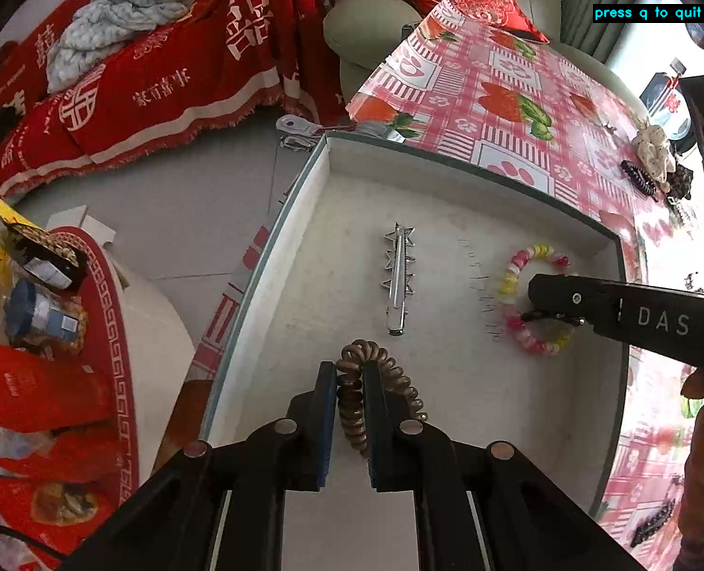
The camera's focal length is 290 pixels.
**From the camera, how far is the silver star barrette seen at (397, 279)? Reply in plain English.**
From the viewpoint of this photo, the silver star barrette seen at (397, 279) is 15.3 cm away.

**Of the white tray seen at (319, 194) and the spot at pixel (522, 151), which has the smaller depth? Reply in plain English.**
Of the two, the white tray seen at (319, 194) and the spot at pixel (522, 151), the one nearest the camera is the white tray seen at (319, 194).

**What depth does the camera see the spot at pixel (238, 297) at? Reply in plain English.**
Looking through the camera, the spot at pixel (238, 297) is about 14.7 cm away.

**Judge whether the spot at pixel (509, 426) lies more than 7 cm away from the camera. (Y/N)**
Y

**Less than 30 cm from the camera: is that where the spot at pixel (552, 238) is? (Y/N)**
Y

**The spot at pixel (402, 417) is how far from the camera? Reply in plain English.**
From the lens, the spot at pixel (402, 417) is about 8.1 cm away.

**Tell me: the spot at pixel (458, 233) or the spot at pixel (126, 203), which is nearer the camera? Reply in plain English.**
Of the spot at pixel (458, 233) and the spot at pixel (126, 203), the one in front from the camera's view is the spot at pixel (458, 233).

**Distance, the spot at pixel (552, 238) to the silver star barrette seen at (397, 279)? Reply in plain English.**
The real-world distance between the spot at pixel (552, 238) and the silver star barrette seen at (397, 279) is approximately 11.6 cm.

